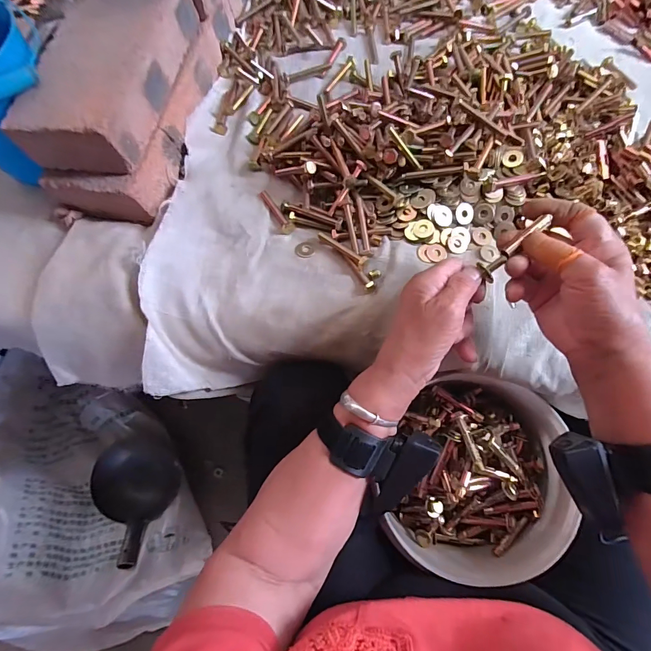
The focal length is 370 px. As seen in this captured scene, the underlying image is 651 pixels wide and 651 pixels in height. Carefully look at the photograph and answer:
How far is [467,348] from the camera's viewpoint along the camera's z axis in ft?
1.043

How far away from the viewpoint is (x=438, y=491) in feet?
1.353

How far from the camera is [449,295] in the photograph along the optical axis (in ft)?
0.911

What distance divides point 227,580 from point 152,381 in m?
0.191

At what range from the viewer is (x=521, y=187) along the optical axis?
0.395 metres

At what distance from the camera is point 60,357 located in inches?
15.75

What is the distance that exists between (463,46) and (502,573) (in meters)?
0.627

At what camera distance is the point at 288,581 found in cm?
28.9

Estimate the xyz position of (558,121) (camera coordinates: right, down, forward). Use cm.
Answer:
(28.2, -24.6, 44.5)

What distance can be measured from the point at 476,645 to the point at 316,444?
174mm

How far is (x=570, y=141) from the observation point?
417 mm

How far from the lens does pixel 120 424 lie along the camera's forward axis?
822 mm

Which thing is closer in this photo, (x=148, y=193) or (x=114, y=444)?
(x=148, y=193)

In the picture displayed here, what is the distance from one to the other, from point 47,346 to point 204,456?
513 mm

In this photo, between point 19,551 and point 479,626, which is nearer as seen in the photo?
point 479,626

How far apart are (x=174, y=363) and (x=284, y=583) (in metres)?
0.224

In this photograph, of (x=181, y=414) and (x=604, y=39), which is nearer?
(x=604, y=39)

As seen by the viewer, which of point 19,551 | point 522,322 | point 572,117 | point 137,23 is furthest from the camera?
point 19,551

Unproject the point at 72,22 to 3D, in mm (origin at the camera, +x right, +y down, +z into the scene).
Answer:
(-264, -316, 417)

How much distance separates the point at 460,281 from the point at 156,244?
11.91 inches

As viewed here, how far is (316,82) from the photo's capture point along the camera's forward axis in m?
0.499

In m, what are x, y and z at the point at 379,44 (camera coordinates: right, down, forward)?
(0.074, -0.380, 0.518)

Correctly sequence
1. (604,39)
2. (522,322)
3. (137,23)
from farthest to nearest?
(604,39) > (137,23) > (522,322)
